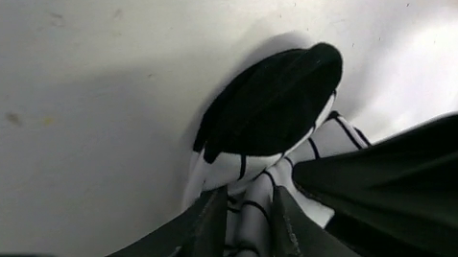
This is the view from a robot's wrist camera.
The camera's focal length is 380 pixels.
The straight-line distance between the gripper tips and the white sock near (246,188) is 5 mm.
